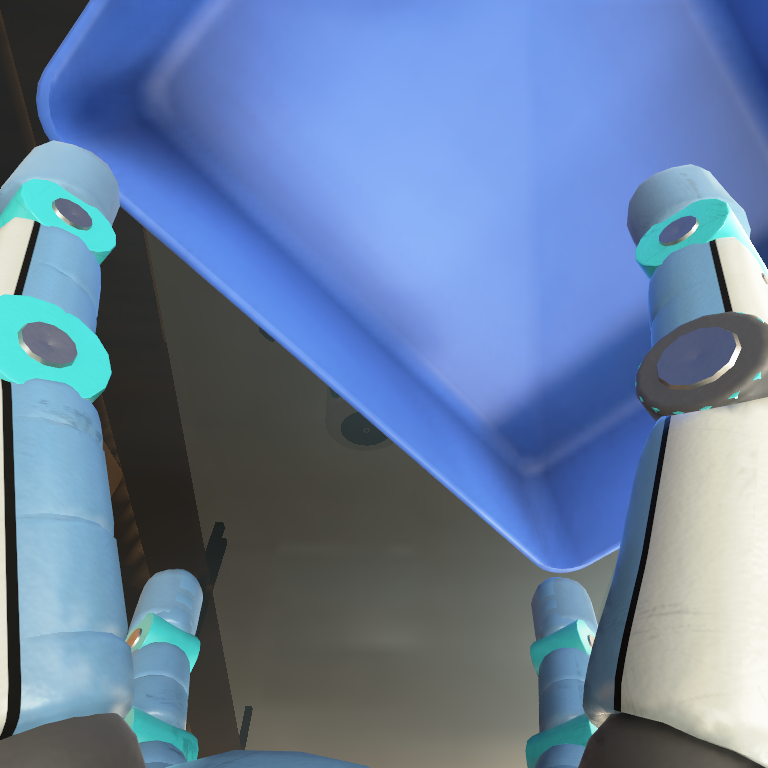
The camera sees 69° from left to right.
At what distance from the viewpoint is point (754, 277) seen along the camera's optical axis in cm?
7.0

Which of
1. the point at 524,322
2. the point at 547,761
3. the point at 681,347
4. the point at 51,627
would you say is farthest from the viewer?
the point at 524,322

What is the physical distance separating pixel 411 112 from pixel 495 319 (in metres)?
0.07

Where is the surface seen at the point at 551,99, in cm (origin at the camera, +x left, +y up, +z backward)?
(-4.8, 8.2, -16.2)

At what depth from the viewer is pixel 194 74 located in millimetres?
158

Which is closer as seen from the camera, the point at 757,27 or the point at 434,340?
the point at 757,27

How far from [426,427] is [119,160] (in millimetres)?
112

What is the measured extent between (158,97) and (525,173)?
11.0 centimetres

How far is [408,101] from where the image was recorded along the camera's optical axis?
0.16 m

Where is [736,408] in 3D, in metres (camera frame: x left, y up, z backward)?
(-0.035, -0.002, -0.055)

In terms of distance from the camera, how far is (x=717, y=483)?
0.167 ft

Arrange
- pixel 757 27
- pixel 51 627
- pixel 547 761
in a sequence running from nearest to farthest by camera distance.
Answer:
pixel 51 627, pixel 547 761, pixel 757 27

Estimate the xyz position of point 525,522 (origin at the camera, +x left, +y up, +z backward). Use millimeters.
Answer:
(-50, -49, -198)

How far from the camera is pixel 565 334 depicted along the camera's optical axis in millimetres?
201

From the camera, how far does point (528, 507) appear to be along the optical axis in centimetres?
21.0

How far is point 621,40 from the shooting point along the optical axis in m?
0.15

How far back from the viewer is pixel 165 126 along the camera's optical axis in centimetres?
16.3

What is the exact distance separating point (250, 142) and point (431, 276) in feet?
0.23

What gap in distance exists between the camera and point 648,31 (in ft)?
0.50

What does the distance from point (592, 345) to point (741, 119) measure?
8.0 centimetres

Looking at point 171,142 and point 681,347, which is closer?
point 681,347

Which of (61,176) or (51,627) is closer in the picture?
(51,627)

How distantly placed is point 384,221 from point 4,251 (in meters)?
0.13
